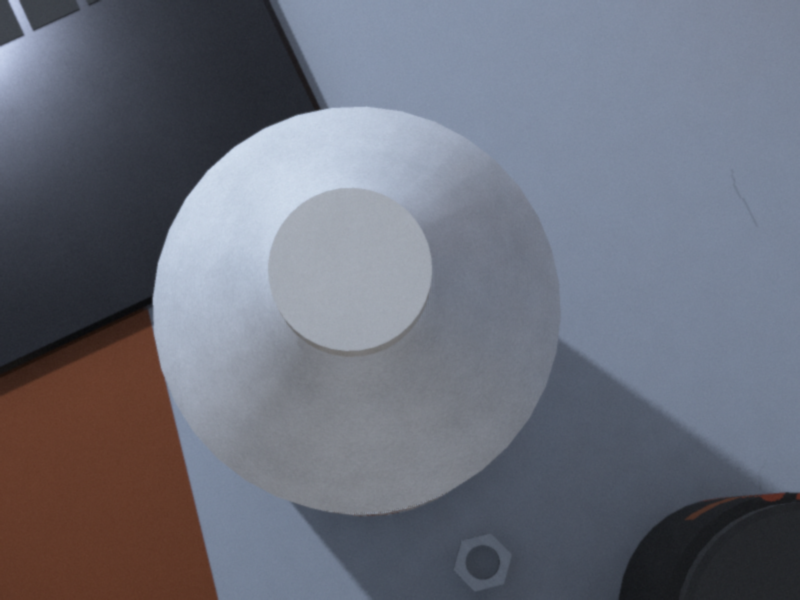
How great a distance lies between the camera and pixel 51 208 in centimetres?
73.4

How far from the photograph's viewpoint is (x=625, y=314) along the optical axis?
74.4 centimetres

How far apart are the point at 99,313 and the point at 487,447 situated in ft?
0.840

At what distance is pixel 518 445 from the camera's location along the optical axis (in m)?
0.740

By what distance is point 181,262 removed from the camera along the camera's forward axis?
0.500 meters

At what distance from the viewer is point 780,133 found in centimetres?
74.9

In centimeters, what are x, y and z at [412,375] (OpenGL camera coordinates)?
(0.2, -1.5, -46.6)

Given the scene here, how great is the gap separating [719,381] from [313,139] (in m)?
0.278

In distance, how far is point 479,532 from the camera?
73.7cm

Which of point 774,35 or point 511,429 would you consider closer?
point 511,429

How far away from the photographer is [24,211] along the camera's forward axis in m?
0.734

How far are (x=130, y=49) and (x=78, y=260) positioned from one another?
2.68 inches

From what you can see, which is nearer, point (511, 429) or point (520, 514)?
point (511, 429)

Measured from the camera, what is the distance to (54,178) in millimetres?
735

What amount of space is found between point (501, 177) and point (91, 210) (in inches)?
10.00

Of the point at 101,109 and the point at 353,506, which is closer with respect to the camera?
the point at 353,506

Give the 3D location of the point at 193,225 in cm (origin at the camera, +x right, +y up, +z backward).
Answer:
(-4.4, 1.6, -50.1)
